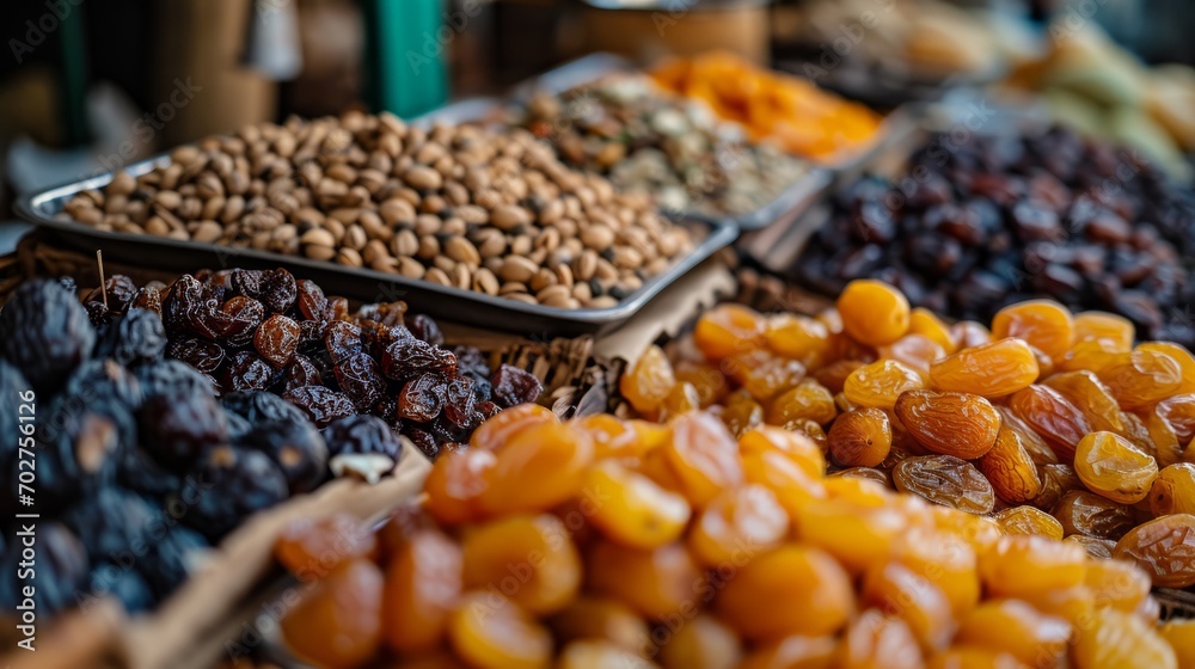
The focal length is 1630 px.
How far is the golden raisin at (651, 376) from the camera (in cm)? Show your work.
Edges: (625, 399), (667, 358)
Physical size ≈ 2.0 cm
Apparent size = √((667 - 625)² + (399 - 358)²) = 59 px
Depth = focal length × physical size / apparent size = 1630 × 2.0 / 59 = 55.3 cm
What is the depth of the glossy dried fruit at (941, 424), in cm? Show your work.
Edges: (894, 408), (999, 432)
Physical size ≈ 3.3 cm
Apparent size = √((999 - 894)² + (432 - 408)²) = 108 px
Depth = focal length × physical size / apparent size = 1630 × 3.3 / 108 = 49.8 cm
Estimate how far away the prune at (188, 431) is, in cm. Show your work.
Edges: (140, 431), (228, 431)
Physical size ≈ 2.3 cm
Apparent size = 228 - 140 = 88 px
Depth = focal length × physical size / apparent size = 1630 × 2.3 / 88 = 42.6 cm
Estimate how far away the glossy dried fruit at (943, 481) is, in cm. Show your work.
Edges: (892, 470), (995, 497)
Physical size ≈ 3.3 cm
Apparent size = √((995 - 892)² + (497 - 470)²) = 106 px
Depth = focal length × physical size / apparent size = 1630 × 3.3 / 106 = 50.7 cm
